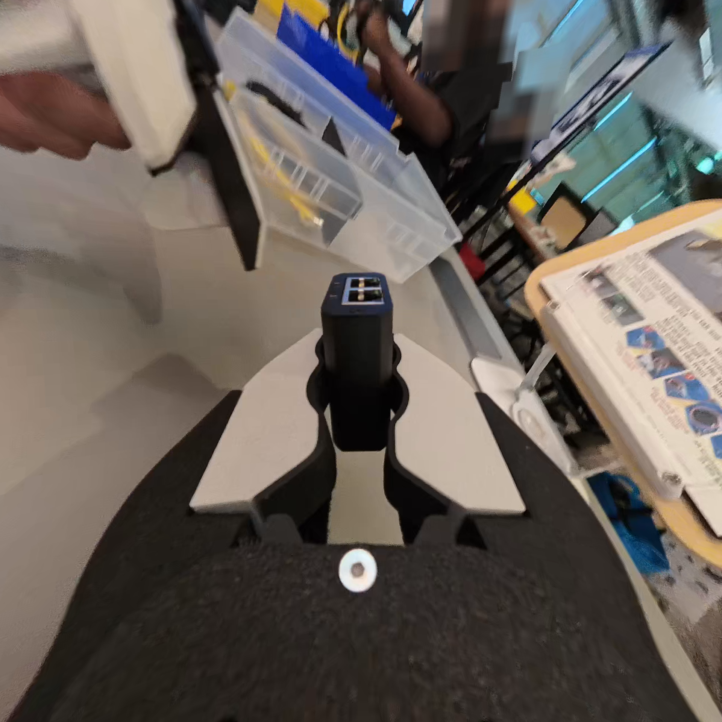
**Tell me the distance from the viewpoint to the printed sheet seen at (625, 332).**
32.0 centimeters

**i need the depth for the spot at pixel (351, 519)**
20.6 centimeters

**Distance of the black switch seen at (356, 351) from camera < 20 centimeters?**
yes

